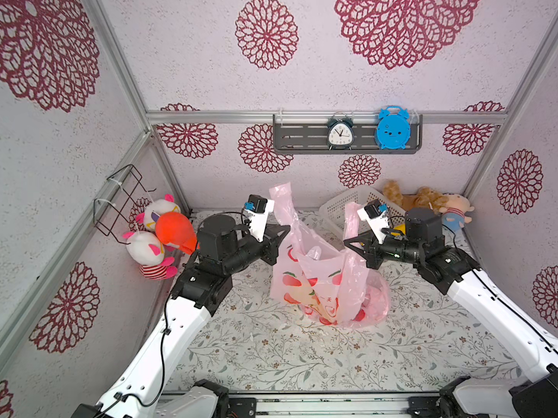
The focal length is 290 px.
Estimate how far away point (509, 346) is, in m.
0.46
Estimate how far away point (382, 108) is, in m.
0.91
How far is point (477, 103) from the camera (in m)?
0.93
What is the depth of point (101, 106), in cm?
77.7
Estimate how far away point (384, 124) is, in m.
0.91
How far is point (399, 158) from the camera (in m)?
1.10
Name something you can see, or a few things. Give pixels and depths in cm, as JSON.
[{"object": "dark green alarm clock", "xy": [340, 134], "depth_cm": 91.8}, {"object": "blue alarm clock", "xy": [393, 128], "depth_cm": 91.5}, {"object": "white plush toy yellow glasses", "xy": [155, 208], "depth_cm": 97.2}, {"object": "white pink striped plush toy", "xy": [144, 248], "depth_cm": 83.9}]
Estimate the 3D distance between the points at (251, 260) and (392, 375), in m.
0.55
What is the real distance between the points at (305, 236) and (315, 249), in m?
0.11
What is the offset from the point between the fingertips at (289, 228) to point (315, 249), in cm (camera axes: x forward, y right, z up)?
-3.1, 6.2, -5.0
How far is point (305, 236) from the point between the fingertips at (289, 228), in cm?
8.5
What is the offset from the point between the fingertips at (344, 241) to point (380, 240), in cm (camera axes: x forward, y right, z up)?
-7.1, 7.3, 0.5
